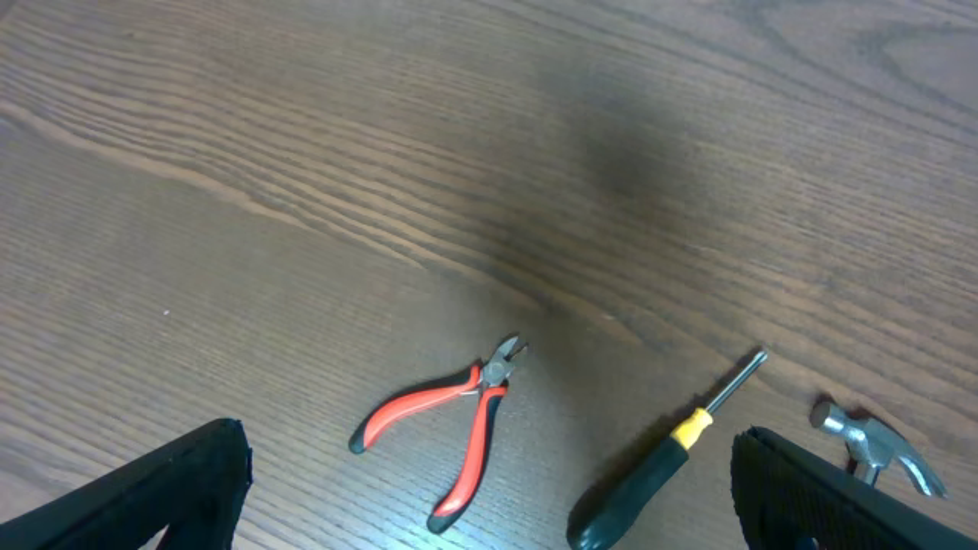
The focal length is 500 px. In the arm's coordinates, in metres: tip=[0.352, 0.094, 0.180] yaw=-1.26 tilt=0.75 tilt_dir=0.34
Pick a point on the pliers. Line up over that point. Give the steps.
Pliers: pixel (480, 381)
Spot straight below the gripper: (499, 434)
Offset right in the image ≈ -0.011 m
Offset up in the image ≈ 0.029 m
Image right, in the arm's axes = (cos(yaw), sin(yaw)) = (cos(-1.26), sin(-1.26)) = (0.306, -0.952)
Image up, in the arm's axes = (-sin(yaw), cos(yaw)) = (0.952, 0.306)
Move = offset right × image right + offset up × image up = -0.011 × (0.306, -0.952) + 0.029 × (0.952, 0.306) = (0.024, 0.019) m
Goal = tip + move = (0.352, 0.094) + (0.024, 0.019) = (0.376, 0.113) m
Distance to move = √(0.024² + 0.019²) = 0.031 m
Already lined up (within 0.02 m)? 0.031 ≥ 0.02, so no
